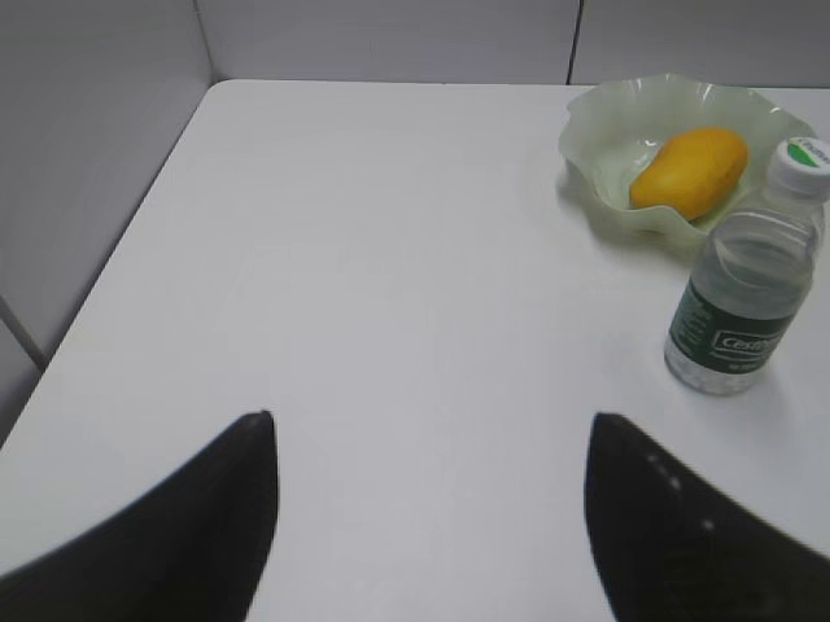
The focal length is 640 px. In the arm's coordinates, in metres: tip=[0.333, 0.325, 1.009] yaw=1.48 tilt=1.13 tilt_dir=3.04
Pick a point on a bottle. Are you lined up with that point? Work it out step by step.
Bottle: at (750, 279)
Where the gripper would land if lowered vertically: below the image
Offset right in the image ≈ 0.179 m
Offset up in the image ≈ 0.181 m
Image right, in the arm's axes = (cos(yaw), sin(yaw)) = (cos(1.48), sin(1.48)) = (0.091, 0.996)
Image up, in the arm's axes = (-sin(yaw), cos(yaw)) = (-0.996, 0.091)
Move = offset right × image right + offset up × image up = 0.179 × (0.091, 0.996) + 0.181 × (-0.996, 0.091) = (-0.164, 0.195) m
Target = tip + move = (0.333, 0.325) + (-0.164, 0.195) = (0.169, 0.520) m
Distance to move = √((-0.164)² + 0.195²) = 0.255 m
Lined up (within 0.02 m)? 0.255 ≥ 0.02, so no
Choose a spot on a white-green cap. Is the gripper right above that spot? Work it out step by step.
White-green cap: at (799, 162)
Where the gripper would land if lowered vertically: below the image
Offset right in the image ≈ 0.180 m
Offset up in the image ≈ 0.194 m
Image right, in the arm's axes = (cos(yaw), sin(yaw)) = (cos(1.48), sin(1.48)) = (0.091, 0.996)
Image up, in the arm's axes = (-sin(yaw), cos(yaw)) = (-0.996, 0.091)
Move = offset right × image right + offset up × image up = 0.180 × (0.091, 0.996) + 0.194 × (-0.996, 0.091) = (-0.177, 0.197) m
Target = tip + move = (0.333, 0.325) + (-0.177, 0.197) = (0.156, 0.522) m
Distance to move = √((-0.177)² + 0.197²) = 0.265 m
Lined up (within 0.02 m)? 0.265 ≥ 0.02, so no
